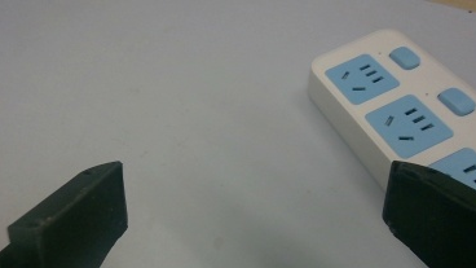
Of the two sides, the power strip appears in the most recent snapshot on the right.
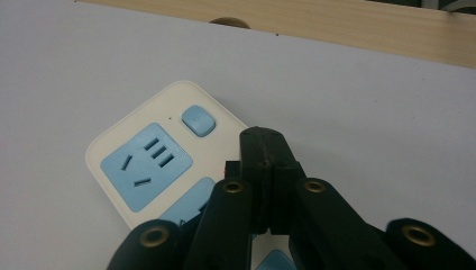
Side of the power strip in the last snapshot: left.
